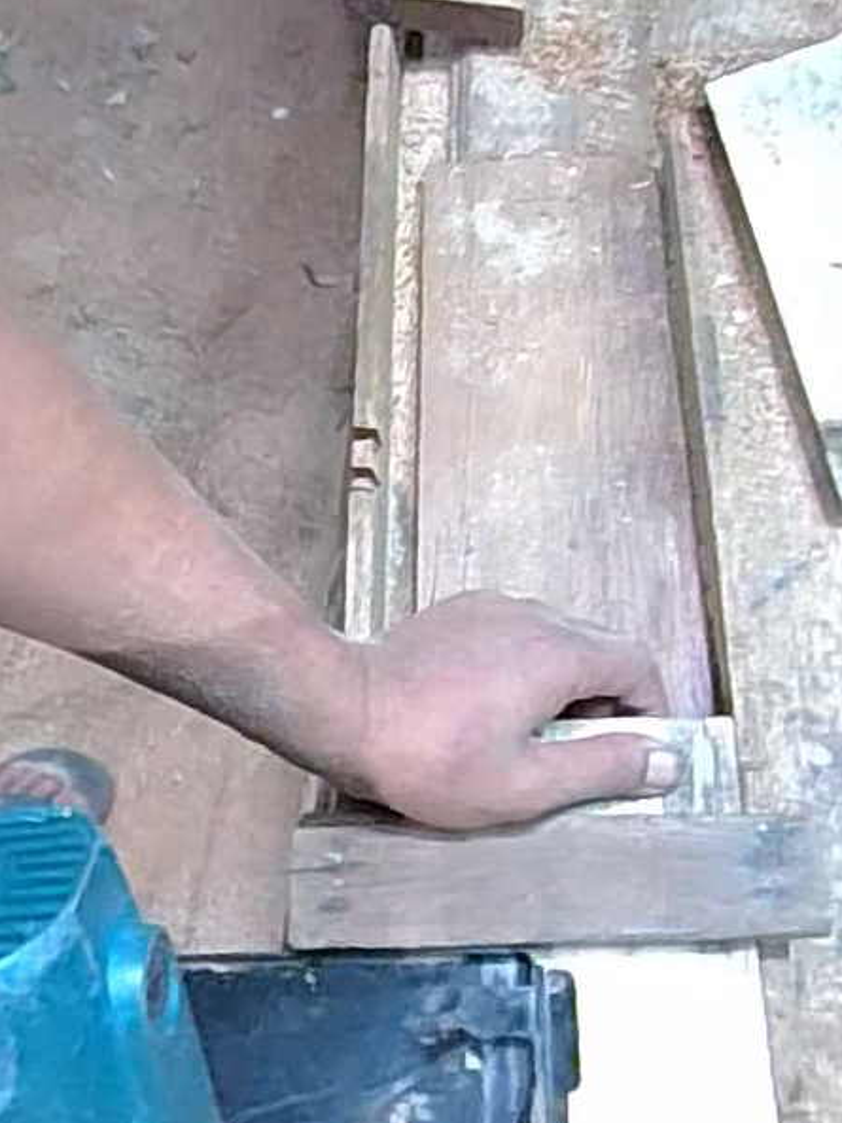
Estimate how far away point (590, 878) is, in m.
0.412
